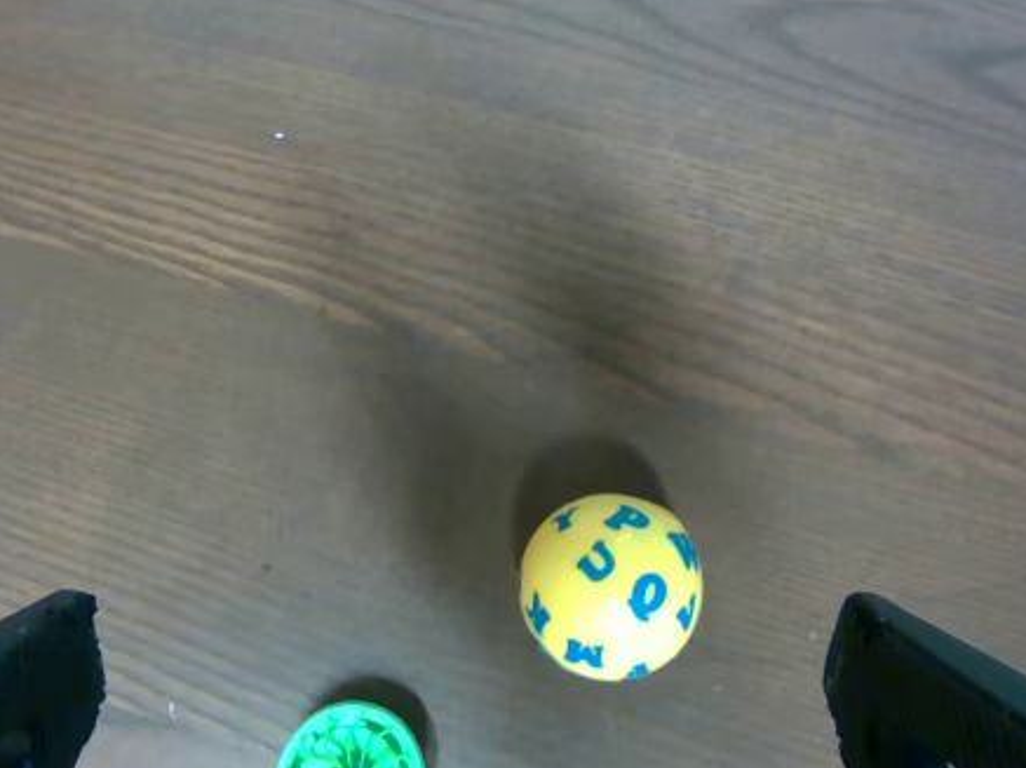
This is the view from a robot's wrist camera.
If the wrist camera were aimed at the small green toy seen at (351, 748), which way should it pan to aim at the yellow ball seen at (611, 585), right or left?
right

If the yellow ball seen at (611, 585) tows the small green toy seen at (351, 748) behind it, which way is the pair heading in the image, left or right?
right

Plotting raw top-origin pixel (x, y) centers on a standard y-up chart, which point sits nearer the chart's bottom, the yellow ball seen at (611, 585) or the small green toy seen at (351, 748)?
the yellow ball

